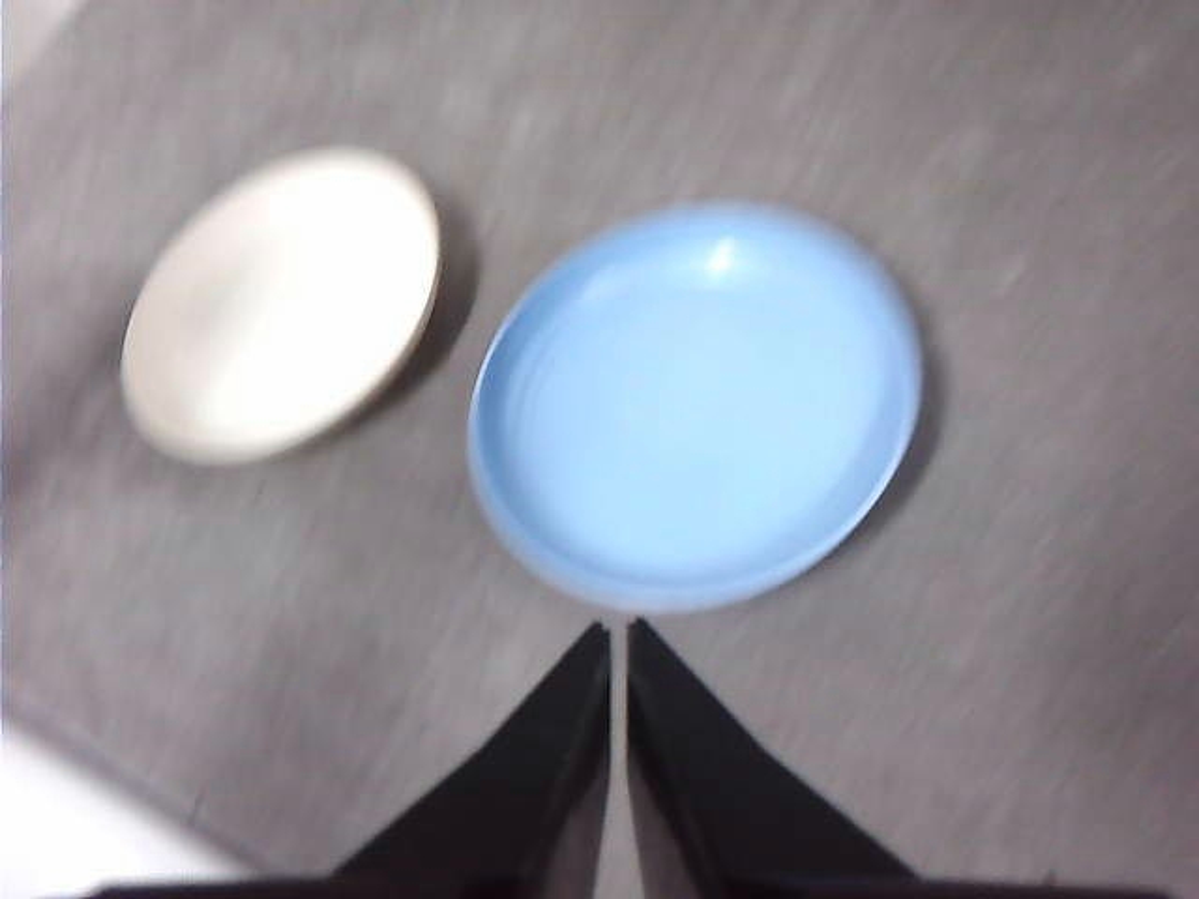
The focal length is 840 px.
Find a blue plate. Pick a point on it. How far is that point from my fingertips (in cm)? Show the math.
Where the fingertips would meet: pixel (621, 649), depth ~ 12.3 cm
Blue plate: pixel (697, 401), depth ~ 39.2 cm
Forward = object depth - fingertip depth = 39.2 - 12.3 = 26.9 cm
Right of the fingertips ~ 3.8 cm
Down from the fingertips ~ -5.1 cm
Distance = sqrt(forward**2 + right**2 + down**2) = sqrt(26.9**2 + 3.8**2 + (-5.1)**2) = 27.6 cm
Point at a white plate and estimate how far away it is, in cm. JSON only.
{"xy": [285, 304], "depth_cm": 49.5}
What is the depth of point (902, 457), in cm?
35.8
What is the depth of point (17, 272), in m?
0.598
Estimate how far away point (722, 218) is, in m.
0.408
